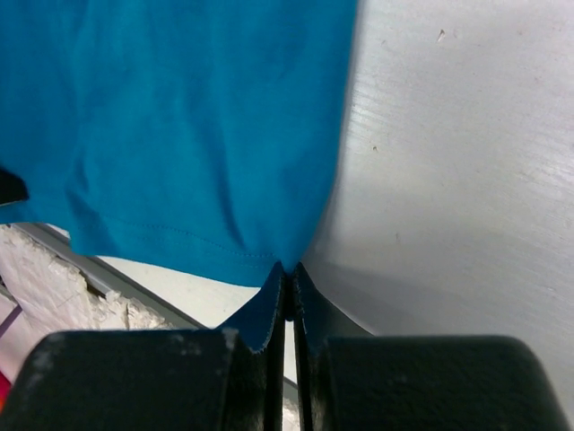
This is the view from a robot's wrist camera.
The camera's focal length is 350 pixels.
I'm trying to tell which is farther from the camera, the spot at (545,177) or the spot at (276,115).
the spot at (276,115)
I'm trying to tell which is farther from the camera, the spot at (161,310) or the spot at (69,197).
the spot at (161,310)
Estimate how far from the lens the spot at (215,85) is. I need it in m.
approx. 0.127 m
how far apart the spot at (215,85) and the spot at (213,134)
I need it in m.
approx. 0.018 m
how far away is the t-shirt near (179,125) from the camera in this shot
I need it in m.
approx. 0.141 m
